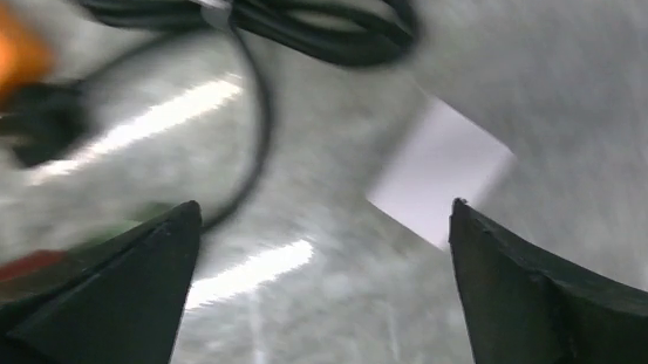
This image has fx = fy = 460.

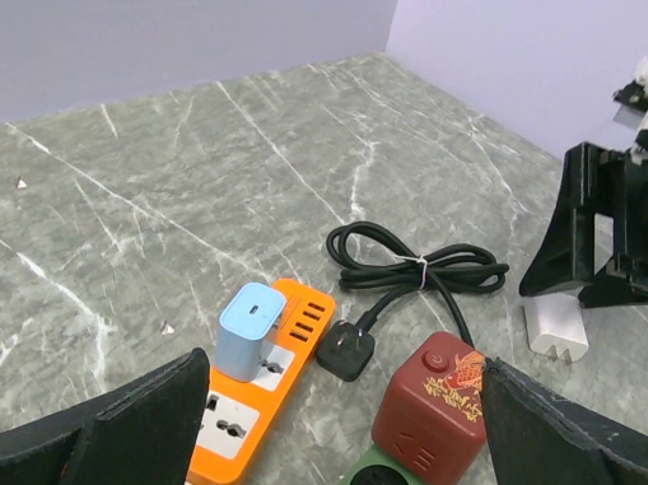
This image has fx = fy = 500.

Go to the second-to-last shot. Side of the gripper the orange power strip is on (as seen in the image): left
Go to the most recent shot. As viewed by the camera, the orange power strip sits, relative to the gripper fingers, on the left.
